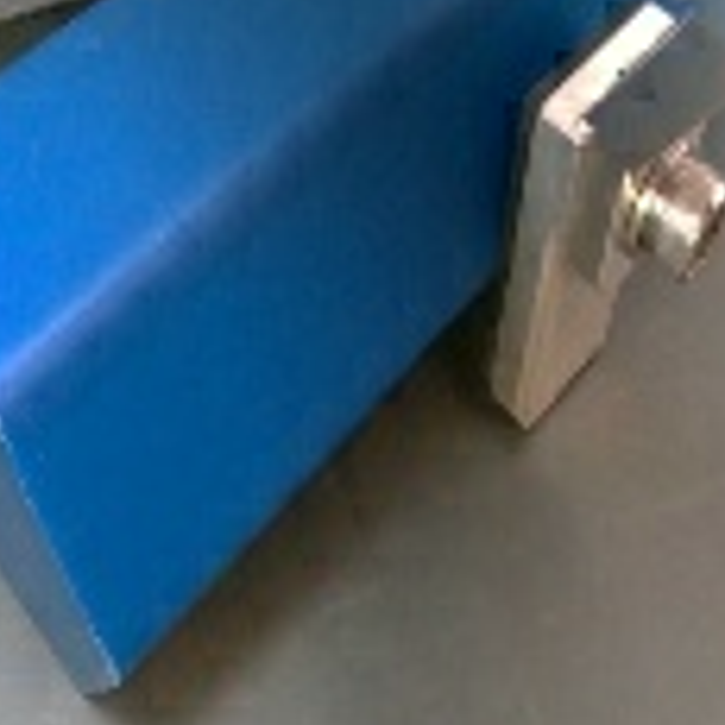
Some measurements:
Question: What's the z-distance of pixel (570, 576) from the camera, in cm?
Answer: Its depth is about 12.8 centimeters.

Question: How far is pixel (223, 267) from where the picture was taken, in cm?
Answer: About 10.8 centimeters.

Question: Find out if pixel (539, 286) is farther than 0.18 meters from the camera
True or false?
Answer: false

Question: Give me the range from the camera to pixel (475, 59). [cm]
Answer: Pixel (475, 59) sits about 12.8 centimeters away.

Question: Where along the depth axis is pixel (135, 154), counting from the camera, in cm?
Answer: Roughly 10.9 centimeters.

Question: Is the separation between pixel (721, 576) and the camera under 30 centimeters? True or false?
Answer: true

